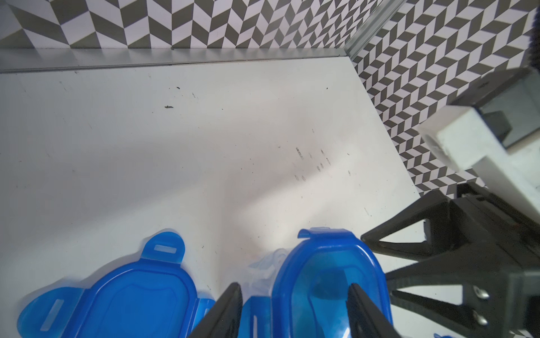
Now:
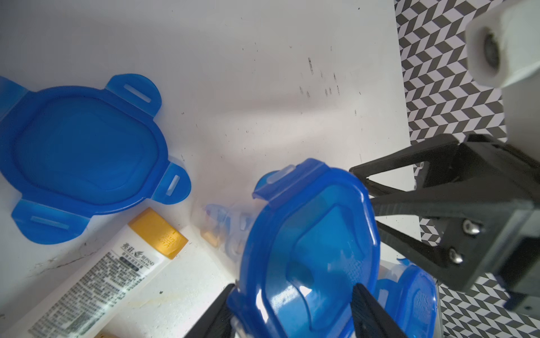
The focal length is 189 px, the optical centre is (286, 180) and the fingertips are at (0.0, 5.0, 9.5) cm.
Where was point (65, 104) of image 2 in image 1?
[111, 287]
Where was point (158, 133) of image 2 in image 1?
[185, 277]
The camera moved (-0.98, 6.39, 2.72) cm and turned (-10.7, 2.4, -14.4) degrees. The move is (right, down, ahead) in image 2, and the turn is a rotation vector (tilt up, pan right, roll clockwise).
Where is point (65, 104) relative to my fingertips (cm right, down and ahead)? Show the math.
Match in image 1: (111, 287)
Lens distortion: small, but non-square pixels can throw off triangulation
Depth by eye ~ 13.3 cm
Right of the camera ~ -15.5 cm
Down from the camera ~ -5.0 cm
Offset = (right, down, depth) - fingertips = (-15.5, -5.0, 13.3) - (0.0, 5.0, 9.5) = (-15.5, -10.0, 3.8) cm
Would the fingertips close on that exact spot? no
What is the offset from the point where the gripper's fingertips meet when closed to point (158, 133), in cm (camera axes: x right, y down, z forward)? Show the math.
Match in image 1: (185, 277)
Lens distortion: small, but non-square pixels can throw off triangulation
Depth by eye ~ 16.3 cm
Right of the camera ~ -11.1 cm
Down from the camera ~ -3.8 cm
Offset = (right, down, depth) - fingertips = (-11.1, -3.8, 16.3) - (0.0, 5.0, 9.5) = (-11.1, -8.8, 6.8) cm
Would the fingertips close on that exact spot? no
